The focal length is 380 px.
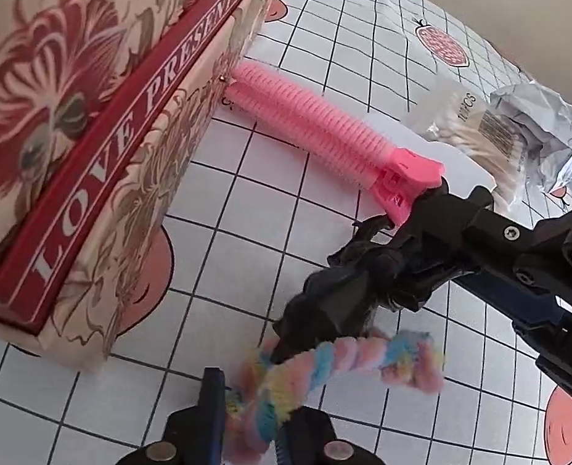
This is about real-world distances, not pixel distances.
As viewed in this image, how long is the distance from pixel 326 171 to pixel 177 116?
0.106m

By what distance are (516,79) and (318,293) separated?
0.409 meters

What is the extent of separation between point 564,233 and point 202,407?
0.107 m

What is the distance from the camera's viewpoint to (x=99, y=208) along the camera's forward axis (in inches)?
2.45

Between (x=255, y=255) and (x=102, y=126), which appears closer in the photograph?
(x=102, y=126)

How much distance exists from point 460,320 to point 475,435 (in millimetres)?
58

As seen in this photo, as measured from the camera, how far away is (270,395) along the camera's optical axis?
0.317 ft

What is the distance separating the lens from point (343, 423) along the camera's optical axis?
0.131 meters

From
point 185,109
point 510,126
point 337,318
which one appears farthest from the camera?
point 510,126

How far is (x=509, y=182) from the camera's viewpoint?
196mm

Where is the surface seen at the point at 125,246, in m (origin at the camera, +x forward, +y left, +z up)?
(0.087, 0.039, -0.003)

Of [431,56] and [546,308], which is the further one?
[431,56]

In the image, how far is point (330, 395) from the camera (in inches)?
5.30

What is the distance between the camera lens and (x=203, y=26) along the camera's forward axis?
82 mm

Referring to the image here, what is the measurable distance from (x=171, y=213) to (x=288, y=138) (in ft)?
0.234

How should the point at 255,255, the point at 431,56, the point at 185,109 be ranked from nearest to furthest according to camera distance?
1. the point at 185,109
2. the point at 255,255
3. the point at 431,56

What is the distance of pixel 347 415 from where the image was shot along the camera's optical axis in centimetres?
13.3

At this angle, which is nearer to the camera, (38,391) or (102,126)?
(102,126)

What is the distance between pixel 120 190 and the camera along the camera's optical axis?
0.067 m

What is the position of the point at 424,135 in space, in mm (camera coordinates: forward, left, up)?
(197, -78, 55)

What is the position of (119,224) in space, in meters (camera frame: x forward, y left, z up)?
(0.072, 0.034, 0.002)

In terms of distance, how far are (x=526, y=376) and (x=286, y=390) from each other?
6.44 inches

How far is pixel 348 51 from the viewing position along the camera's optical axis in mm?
243
